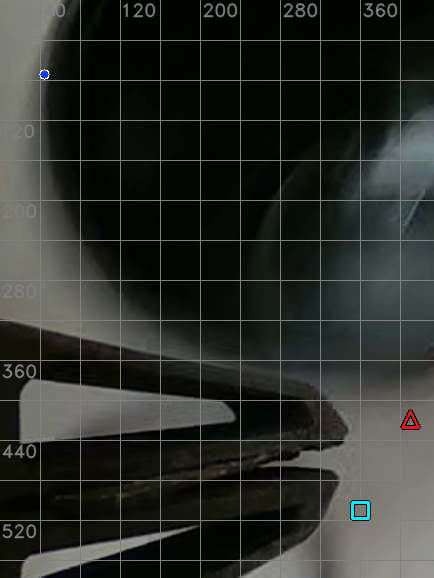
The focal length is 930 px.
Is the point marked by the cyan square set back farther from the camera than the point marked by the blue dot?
yes
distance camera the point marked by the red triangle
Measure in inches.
~24.0 inches
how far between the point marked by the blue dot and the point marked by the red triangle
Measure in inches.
~12.9 inches
